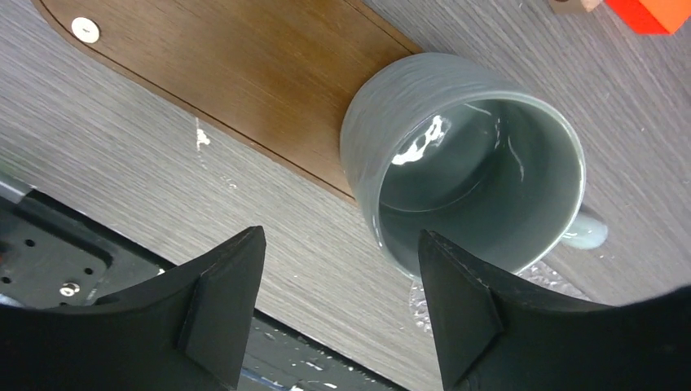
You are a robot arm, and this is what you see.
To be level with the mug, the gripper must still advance 8.2 cm.
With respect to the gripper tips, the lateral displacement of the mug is 8.0 cm to the right.
